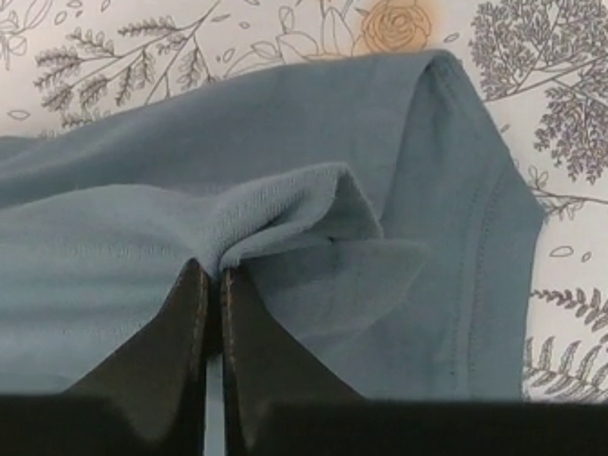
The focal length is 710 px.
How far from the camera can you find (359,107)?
282 millimetres

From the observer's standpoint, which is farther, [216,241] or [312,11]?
[312,11]

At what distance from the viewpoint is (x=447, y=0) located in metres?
0.286

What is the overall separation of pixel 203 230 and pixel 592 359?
19.6 cm

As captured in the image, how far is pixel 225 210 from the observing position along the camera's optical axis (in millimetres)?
164

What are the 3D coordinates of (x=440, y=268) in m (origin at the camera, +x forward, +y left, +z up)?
(0.286, -0.052, -0.015)

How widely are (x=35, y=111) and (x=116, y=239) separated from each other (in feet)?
0.481

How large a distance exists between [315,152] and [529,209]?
0.282 ft

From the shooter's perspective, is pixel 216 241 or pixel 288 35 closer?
pixel 216 241

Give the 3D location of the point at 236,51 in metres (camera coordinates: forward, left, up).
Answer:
(0.294, 0.029, 0.074)

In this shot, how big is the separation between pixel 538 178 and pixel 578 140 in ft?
0.068

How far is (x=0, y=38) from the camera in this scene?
0.987 ft

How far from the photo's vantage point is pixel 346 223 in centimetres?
19.3

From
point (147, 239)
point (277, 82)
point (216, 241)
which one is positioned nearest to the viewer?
point (216, 241)

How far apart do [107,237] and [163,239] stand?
2.0cm

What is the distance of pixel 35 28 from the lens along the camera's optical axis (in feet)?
0.982

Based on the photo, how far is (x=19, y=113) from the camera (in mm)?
303

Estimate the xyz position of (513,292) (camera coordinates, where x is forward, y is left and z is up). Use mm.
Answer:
(291, -81, -25)

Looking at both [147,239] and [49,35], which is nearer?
[147,239]

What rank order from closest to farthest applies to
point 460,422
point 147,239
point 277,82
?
point 460,422
point 147,239
point 277,82

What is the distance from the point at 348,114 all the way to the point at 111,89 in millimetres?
103

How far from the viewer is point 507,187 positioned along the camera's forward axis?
0.286 metres

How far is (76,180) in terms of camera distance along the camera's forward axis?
0.877ft
